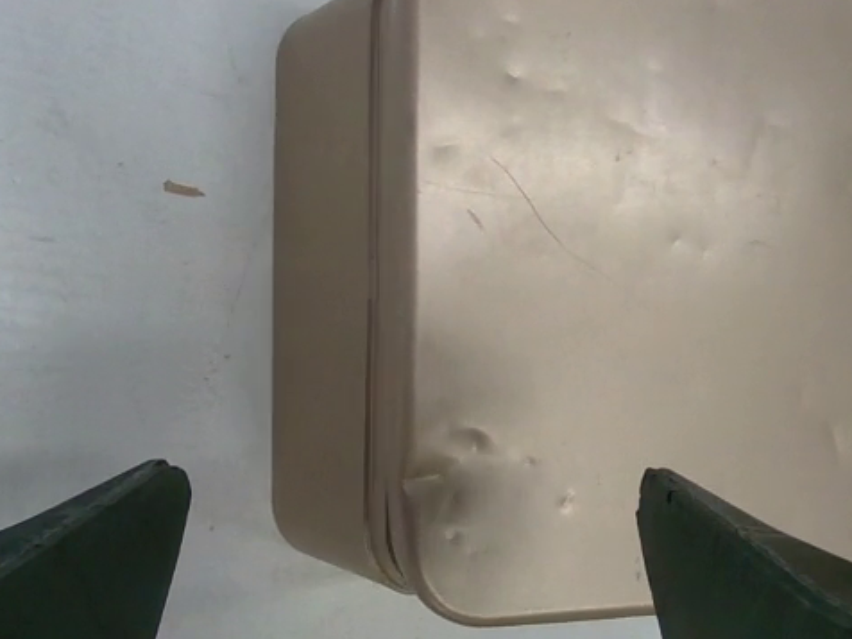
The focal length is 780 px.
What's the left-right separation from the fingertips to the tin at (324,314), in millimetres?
The left/right gap between the gripper fingers and the tin at (324,314) measures 26 mm left.
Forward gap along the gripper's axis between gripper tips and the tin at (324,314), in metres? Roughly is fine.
Along the tool axis, the tin at (324,314) sits beyond the tool tip by 0.07 m.
